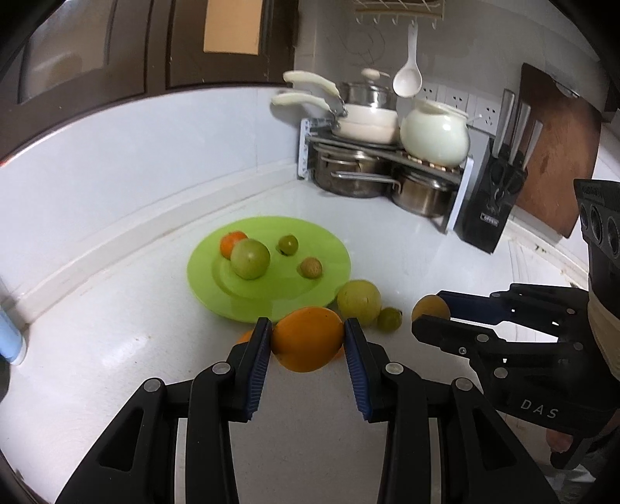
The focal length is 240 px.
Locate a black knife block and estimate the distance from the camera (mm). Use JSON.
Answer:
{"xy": [492, 202], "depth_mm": 357}

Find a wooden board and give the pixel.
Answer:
[554,155]

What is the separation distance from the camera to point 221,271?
30.6 centimetres

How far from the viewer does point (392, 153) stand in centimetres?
44.2

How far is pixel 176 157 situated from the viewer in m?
0.344

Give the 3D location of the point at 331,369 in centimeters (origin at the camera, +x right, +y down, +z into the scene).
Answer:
(2.3, 10.3, 21.6)

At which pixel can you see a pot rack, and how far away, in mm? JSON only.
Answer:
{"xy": [419, 163], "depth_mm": 406}

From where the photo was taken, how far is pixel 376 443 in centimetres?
15.5

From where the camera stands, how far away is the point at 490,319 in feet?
0.402

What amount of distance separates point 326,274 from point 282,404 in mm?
172

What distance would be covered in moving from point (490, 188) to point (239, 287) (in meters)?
0.480

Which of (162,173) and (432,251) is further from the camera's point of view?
(432,251)

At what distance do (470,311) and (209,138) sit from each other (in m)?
0.469

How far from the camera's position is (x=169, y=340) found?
8.72 inches

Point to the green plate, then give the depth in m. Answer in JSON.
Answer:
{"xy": [333, 248], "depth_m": 0.345}

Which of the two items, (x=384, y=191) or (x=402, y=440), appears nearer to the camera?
(x=402, y=440)

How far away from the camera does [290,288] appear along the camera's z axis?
0.292 metres

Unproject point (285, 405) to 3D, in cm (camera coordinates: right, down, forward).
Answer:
(-2.0, 12.6, 18.4)

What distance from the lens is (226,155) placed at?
427 millimetres

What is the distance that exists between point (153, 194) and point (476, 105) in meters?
0.750

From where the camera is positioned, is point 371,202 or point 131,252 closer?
point 131,252
